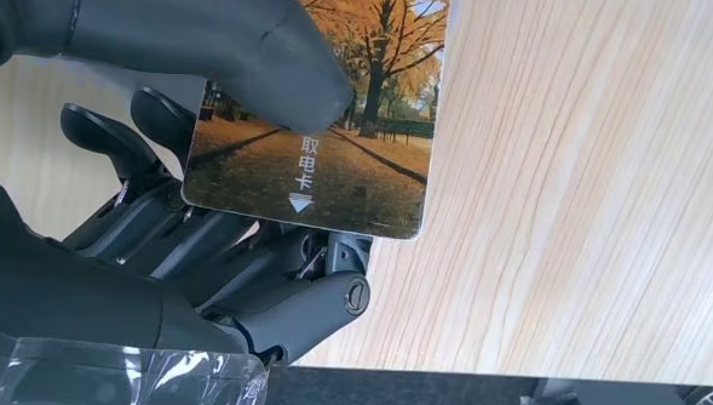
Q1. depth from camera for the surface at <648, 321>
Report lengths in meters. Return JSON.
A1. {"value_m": 0.280}

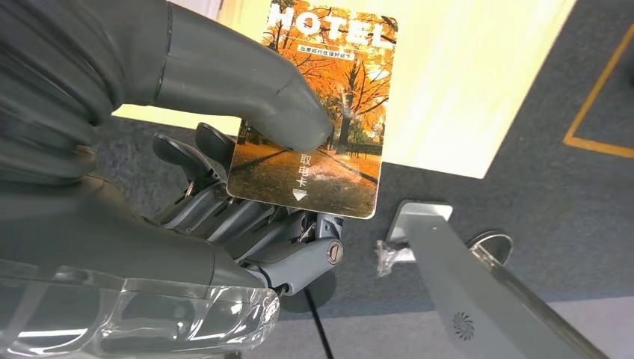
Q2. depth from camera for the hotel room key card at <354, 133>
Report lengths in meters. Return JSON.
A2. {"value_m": 0.128}

